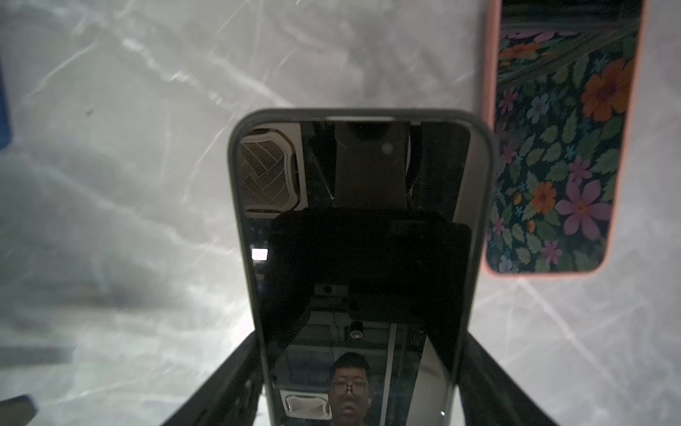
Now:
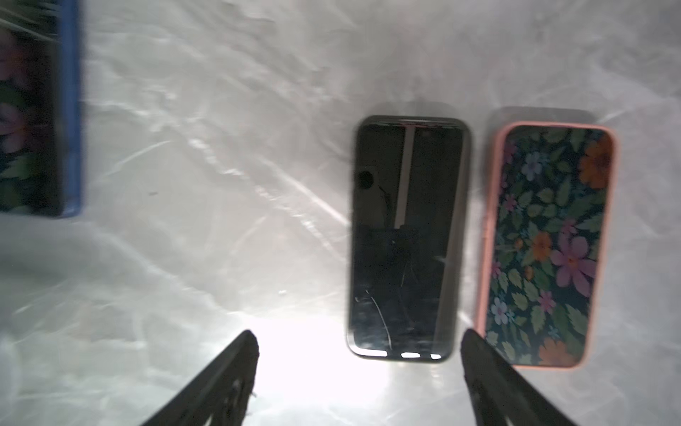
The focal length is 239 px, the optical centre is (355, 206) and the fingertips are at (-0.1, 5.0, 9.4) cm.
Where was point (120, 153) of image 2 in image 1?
[43, 65]
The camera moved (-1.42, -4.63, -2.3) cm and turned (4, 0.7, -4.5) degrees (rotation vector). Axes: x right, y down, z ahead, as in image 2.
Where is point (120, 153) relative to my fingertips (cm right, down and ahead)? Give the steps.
In image 1: (43, 65)
Lens distortion: small
Corrected for the turn = (43, 65) rotated by (-4, -0.7, 4.5) degrees = (59, 62)
Shift in y = 62 − 153 = -91 px
Pixels from centre = 62 − 206 = -144 px
Depth = (focal length × move down − pixels from centre × move ahead) ÷ shift = (239 × (-4.63) − (-144) × (-2.3)) ÷ (-91) = (-1106.57 − 331.2) ÷ (-91) = -1437.77 ÷ (-91) = 15.8 cm
Right of the camera ≈ -15.7 cm
Down from the camera ≈ -3.3 cm
Offset = (right, down, depth) − fingertips = (-15.7, -3.3, 15.8) − (-0.1, 5.0, 9.4) = (-15.6, -8.3, 6.4) cm
If I closed now, would that point be between the fingertips? no
